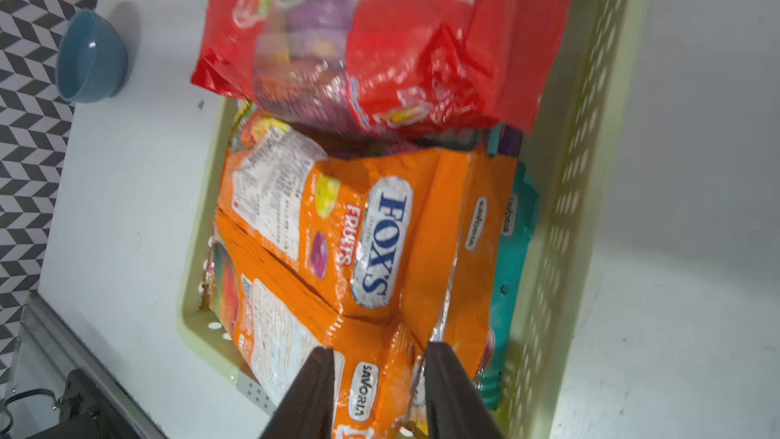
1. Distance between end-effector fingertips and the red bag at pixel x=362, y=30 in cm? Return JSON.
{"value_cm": 10.0}
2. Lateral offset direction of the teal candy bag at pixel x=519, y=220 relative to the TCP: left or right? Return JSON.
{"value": "right"}
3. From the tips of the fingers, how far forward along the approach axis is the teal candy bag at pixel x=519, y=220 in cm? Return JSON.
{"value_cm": 7.4}
